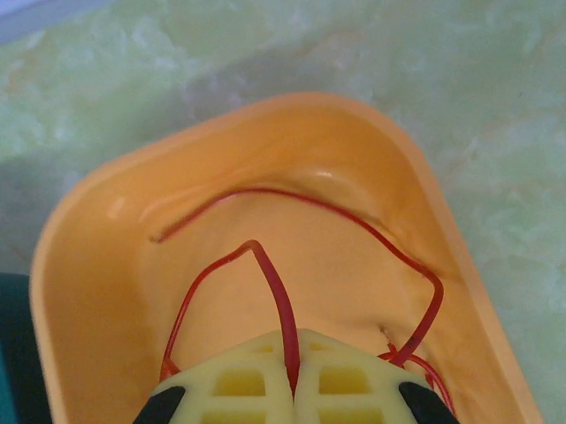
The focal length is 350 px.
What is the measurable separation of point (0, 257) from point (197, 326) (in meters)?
0.138

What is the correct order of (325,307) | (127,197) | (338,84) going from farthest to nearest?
1. (338,84)
2. (325,307)
3. (127,197)

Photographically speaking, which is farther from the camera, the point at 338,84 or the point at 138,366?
the point at 338,84

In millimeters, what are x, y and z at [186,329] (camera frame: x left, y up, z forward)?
(55, -64, 188)

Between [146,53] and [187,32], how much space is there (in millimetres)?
30

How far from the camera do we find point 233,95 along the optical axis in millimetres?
209

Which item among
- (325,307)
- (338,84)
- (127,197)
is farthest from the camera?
(338,84)

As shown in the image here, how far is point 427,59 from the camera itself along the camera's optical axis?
19.6 cm

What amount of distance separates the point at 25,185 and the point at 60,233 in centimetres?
10.9

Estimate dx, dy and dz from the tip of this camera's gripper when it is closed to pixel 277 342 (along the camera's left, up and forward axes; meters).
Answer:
(0.004, 0.005, -0.010)

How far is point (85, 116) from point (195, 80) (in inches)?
2.99

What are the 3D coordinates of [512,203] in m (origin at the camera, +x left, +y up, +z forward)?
(-0.120, 0.005, 0.180)

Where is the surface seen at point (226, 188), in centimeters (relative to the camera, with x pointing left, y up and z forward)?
(3.2, 1.3, 18.9)

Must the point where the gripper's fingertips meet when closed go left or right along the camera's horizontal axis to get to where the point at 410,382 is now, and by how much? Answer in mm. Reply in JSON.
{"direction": "right", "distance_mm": 22}

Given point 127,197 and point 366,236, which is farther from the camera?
point 366,236

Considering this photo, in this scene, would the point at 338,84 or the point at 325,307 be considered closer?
the point at 325,307

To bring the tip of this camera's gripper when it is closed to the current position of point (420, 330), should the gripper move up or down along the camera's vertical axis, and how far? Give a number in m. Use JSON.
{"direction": "down", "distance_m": 0.021}

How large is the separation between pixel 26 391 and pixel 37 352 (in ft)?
0.057

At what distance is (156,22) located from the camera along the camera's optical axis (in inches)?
8.80

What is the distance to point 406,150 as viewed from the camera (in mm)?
125

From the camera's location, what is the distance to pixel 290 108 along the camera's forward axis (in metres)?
0.135

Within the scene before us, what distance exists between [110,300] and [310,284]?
101 millimetres

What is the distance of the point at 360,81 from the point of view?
0.200 metres

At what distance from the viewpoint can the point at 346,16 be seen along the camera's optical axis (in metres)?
0.207

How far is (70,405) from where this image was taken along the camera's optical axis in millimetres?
132

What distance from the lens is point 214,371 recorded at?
0.070 meters

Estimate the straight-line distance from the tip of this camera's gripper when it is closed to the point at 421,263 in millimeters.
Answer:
85
